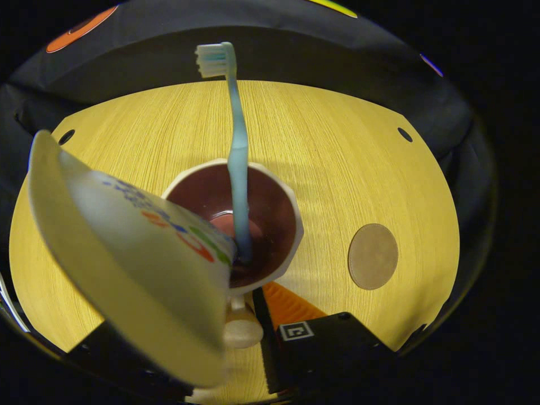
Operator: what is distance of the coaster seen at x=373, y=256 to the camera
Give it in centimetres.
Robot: 21.0
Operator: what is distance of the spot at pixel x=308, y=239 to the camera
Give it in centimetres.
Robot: 20.5
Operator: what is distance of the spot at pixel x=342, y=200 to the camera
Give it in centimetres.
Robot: 23.5
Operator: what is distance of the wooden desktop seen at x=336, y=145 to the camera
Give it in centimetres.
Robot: 27.7
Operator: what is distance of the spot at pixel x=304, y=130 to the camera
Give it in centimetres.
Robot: 27.9
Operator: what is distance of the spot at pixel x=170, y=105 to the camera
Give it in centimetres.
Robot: 26.6
